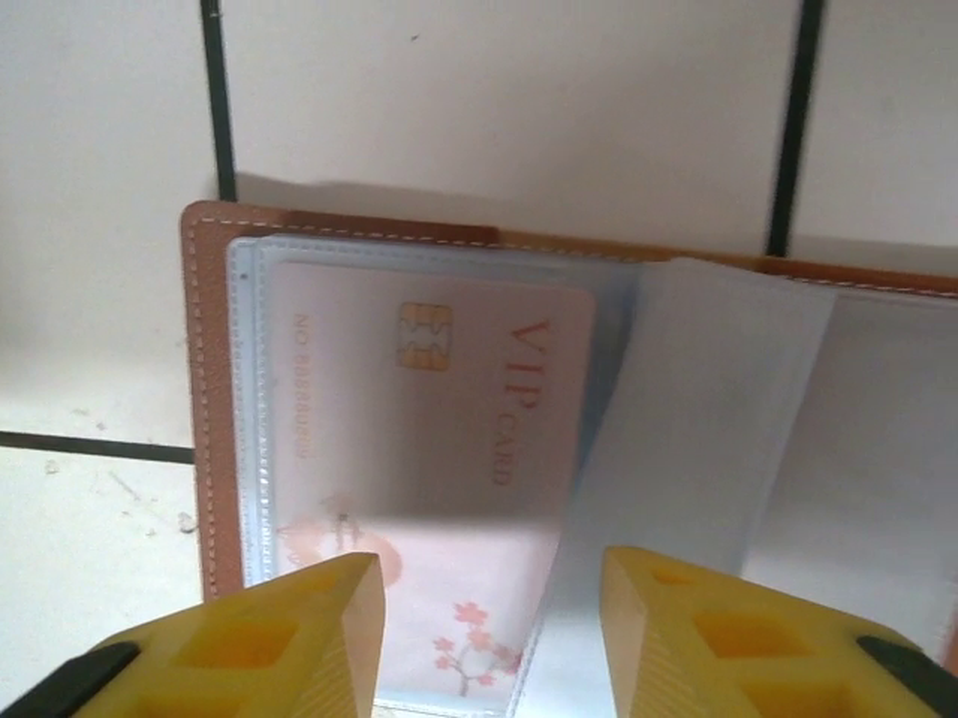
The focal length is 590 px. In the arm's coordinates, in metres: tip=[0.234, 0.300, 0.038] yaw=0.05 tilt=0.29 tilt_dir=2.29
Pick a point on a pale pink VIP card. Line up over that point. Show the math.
Pale pink VIP card: at (451, 434)
Spot straight below the gripper: (506, 534)
Error right in the image ≈ -0.009 m
Error up in the image ≈ 0.018 m
Image right, in the arm's axes = (cos(yaw), sin(yaw)) = (cos(0.05), sin(0.05)) = (0.999, 0.050)
Image up, in the arm's axes = (-sin(yaw), cos(yaw)) = (-0.050, 0.999)
Move = error right × image right + error up × image up = -0.009 × (0.999, 0.050) + 0.018 × (-0.050, 0.999) = (-0.010, 0.018) m
Target = tip + move = (0.234, 0.300) + (-0.010, 0.018) = (0.224, 0.318) m
Distance to move = √((-0.010)² + 0.018²) = 0.021 m
Lined up to begin with (within 0.02 m)? 0.021 ≥ 0.02, so no
